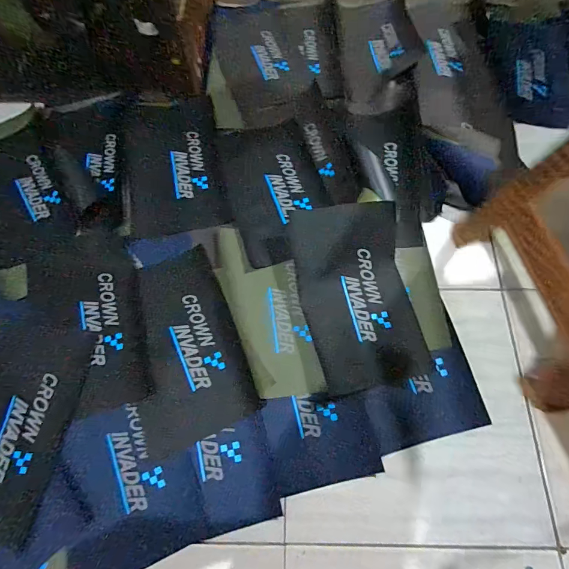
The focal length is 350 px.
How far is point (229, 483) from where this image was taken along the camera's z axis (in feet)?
1.811

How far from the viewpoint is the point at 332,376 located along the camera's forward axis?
60.5cm

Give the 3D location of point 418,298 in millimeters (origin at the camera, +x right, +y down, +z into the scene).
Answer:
(241, 24, 638)

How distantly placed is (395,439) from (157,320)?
0.459m

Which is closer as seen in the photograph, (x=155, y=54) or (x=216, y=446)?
(x=216, y=446)

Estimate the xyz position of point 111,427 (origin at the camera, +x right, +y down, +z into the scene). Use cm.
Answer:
(-28.7, 23.6, 58.6)

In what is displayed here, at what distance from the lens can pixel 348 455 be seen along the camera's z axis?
565 mm

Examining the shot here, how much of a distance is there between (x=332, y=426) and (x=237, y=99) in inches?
29.44

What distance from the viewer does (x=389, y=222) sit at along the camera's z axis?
66.5 centimetres

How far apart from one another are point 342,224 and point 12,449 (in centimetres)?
67.0

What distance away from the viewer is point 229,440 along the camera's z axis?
570mm

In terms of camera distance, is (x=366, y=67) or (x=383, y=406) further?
(x=366, y=67)

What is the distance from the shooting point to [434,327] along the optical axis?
614 millimetres

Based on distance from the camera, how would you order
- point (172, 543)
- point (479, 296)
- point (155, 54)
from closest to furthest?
point (172, 543)
point (479, 296)
point (155, 54)

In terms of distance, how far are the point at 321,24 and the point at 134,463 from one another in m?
1.067

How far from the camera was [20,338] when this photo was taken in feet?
2.244

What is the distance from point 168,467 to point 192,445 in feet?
0.157

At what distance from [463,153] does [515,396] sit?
45.5 cm

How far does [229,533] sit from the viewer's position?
53.2cm

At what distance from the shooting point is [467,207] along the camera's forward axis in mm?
693

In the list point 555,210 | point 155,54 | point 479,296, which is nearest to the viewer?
point 479,296

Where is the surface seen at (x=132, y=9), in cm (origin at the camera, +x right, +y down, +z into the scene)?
(-29.2, -53.0, 68.0)

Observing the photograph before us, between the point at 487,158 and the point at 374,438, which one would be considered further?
the point at 487,158
